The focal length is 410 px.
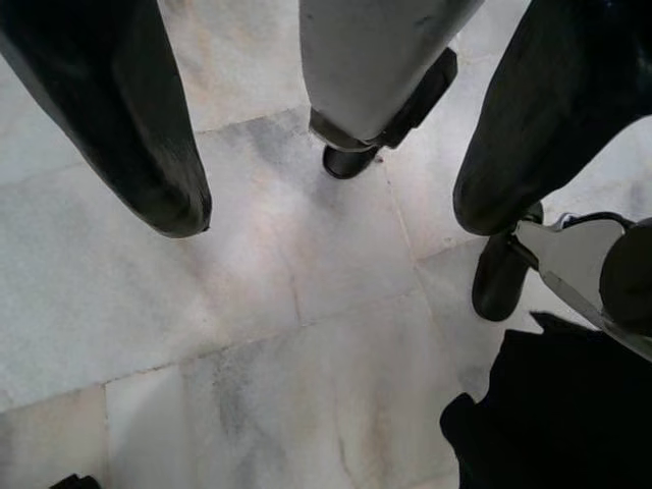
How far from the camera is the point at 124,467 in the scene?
56.2 centimetres

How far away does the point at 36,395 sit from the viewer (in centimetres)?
56.2

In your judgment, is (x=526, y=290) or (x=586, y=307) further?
(x=526, y=290)

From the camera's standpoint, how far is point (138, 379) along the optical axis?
569 millimetres

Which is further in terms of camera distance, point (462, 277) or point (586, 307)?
point (462, 277)

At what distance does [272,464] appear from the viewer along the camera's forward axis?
1.876ft

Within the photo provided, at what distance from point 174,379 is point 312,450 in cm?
22.0

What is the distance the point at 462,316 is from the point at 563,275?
0.237 meters

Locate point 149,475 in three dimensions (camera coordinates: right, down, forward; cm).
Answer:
(-24.6, 31.3, 56.3)

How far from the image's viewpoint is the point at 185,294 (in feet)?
1.898

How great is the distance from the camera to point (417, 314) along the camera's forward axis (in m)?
0.590

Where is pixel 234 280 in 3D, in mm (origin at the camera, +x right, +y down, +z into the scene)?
(-130, 41, 582)

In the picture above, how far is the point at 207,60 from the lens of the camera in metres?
0.596

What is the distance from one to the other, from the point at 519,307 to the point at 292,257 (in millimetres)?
341

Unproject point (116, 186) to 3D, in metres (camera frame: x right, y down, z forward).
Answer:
(-0.036, -0.011, 0.070)

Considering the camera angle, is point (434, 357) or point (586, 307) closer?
point (586, 307)

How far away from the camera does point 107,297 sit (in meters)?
0.574

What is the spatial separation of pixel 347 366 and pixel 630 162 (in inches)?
21.34

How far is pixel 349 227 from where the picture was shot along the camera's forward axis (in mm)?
593

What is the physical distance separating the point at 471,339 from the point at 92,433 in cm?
55.4

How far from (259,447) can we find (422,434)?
23.4cm
